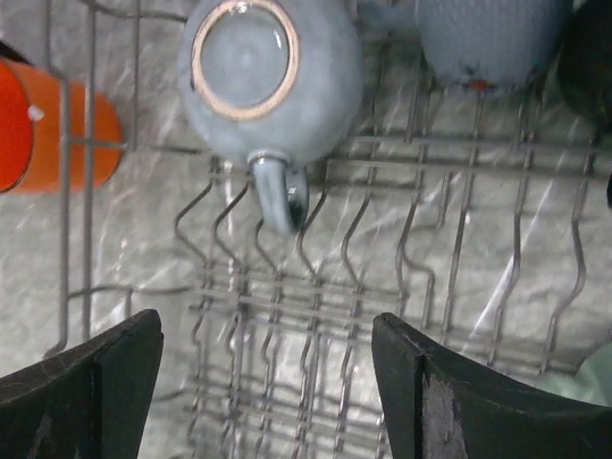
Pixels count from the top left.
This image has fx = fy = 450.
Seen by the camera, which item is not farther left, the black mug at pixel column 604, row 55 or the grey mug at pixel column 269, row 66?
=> The black mug
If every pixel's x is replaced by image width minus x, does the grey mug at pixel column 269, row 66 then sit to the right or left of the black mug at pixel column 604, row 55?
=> Right
